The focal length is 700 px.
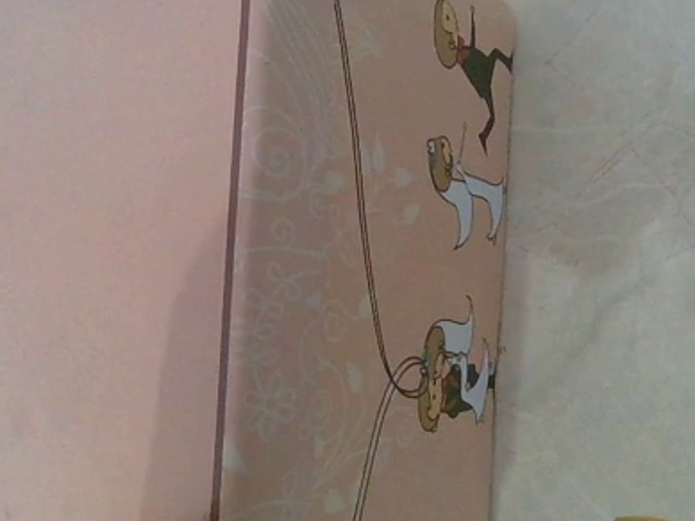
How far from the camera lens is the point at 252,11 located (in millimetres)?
96

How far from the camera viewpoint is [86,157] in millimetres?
113

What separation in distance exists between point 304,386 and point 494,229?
2.74 inches

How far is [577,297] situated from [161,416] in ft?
0.30

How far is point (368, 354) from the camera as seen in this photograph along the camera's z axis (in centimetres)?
11.5

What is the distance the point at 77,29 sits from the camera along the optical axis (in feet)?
0.38

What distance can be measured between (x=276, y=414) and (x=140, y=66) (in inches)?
2.17

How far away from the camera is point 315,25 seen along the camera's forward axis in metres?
0.10

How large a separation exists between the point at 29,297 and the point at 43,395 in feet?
0.06

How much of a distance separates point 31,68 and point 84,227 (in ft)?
0.10

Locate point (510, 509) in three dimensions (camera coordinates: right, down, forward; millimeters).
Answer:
(37, 57, 155)

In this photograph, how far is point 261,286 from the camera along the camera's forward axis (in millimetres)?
95

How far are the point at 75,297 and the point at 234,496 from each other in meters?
0.04

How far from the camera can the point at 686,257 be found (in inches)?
5.39

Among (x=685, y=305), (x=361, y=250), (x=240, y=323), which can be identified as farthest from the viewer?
(x=685, y=305)

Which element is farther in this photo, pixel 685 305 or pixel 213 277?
pixel 685 305

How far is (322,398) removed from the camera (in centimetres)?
10.5

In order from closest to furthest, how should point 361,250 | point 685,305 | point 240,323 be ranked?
point 240,323 < point 361,250 < point 685,305

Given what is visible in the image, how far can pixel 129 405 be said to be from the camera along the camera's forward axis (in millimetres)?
103

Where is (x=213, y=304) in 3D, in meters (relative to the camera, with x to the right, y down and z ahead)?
(-0.018, 0.006, 0.095)

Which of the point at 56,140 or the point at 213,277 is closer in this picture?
the point at 213,277

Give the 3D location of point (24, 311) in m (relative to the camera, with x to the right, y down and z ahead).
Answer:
(-0.055, 0.009, 0.121)
